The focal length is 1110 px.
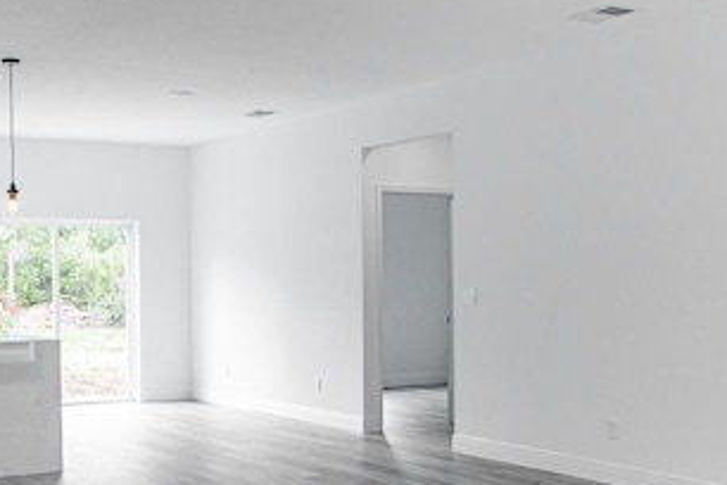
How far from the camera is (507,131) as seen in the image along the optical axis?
7.36 metres

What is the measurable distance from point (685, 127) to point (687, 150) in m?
0.13

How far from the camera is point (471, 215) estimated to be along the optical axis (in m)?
7.63

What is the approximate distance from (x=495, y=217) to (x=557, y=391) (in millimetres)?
1224

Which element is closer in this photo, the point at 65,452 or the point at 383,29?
the point at 383,29

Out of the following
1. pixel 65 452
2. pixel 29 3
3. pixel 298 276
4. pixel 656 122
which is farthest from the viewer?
pixel 298 276

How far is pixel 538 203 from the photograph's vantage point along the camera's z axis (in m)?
7.11

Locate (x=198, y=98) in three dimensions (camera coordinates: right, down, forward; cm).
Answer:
(-123, -107, 830)

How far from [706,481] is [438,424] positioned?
349 centimetres

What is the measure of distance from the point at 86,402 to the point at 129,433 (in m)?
2.31

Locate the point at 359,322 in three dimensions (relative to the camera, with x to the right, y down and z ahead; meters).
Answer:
(-0.03, 0.62, 8.75)

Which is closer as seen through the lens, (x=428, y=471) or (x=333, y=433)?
(x=428, y=471)

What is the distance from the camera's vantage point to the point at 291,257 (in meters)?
9.65

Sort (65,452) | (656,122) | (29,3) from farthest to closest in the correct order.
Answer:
(65,452) → (656,122) → (29,3)

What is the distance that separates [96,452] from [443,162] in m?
4.44

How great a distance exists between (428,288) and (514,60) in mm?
5585

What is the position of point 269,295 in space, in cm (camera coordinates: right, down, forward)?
(-84, 48, 994)

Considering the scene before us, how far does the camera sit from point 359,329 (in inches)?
345

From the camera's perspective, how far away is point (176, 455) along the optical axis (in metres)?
7.54

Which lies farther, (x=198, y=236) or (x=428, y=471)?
(x=198, y=236)

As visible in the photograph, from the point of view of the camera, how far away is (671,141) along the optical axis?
248 inches

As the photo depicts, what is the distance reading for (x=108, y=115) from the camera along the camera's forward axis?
8992mm

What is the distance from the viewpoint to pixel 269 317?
993cm
